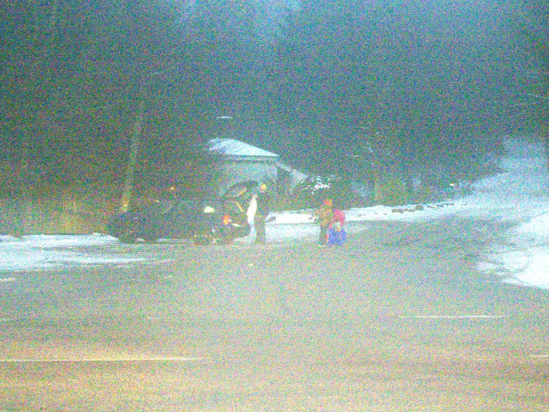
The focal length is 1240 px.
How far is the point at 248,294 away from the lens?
18923 millimetres

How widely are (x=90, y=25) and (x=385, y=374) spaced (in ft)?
85.0

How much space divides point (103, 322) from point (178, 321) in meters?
0.86

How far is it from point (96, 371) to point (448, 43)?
59.6 m

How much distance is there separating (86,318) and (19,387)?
5453mm

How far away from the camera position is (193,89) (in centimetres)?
4618

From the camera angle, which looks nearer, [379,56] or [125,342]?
[125,342]

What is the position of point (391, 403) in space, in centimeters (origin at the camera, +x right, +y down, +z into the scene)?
(85, 142, 900)

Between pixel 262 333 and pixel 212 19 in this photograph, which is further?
pixel 212 19

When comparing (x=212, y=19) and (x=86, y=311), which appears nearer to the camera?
(x=86, y=311)

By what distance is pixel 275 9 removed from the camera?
42.7m

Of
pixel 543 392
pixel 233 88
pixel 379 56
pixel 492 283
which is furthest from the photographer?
pixel 379 56

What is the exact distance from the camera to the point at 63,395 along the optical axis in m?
9.32

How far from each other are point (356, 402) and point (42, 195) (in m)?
28.6

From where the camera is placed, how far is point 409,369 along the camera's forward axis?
10610 millimetres

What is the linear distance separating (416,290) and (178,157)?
76.1 ft

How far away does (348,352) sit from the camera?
11.5 meters

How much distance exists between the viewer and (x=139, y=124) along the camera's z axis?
42855 millimetres

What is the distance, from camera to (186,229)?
1459 inches

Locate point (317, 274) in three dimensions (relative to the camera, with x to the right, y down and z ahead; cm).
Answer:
(82, 128, 2359)

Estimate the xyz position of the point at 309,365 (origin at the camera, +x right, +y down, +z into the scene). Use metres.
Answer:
(0.30, 1.36, 10.74)

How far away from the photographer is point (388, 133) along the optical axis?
226 feet

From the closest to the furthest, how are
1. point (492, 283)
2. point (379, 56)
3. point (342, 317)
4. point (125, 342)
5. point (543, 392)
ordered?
point (543, 392)
point (125, 342)
point (342, 317)
point (492, 283)
point (379, 56)
